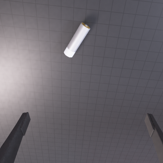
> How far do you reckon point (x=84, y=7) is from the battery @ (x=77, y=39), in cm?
4.2 cm
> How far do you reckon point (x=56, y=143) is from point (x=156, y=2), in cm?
34.4 cm
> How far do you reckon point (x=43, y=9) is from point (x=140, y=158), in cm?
40.3 cm
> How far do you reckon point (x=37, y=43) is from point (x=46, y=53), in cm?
1.9 cm
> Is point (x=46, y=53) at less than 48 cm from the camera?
yes
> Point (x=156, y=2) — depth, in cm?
19.3 cm
